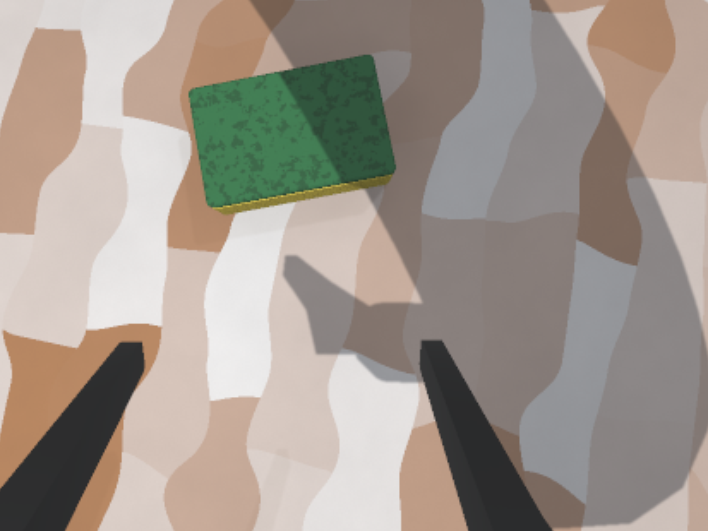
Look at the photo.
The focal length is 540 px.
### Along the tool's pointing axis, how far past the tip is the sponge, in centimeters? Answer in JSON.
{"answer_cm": 12.8}

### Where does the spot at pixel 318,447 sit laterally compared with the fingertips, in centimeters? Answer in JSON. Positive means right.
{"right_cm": 1.0}

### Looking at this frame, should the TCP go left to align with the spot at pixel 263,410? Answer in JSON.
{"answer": true}

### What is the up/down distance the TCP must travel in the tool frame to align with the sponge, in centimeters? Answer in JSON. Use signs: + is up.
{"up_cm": 4.0}

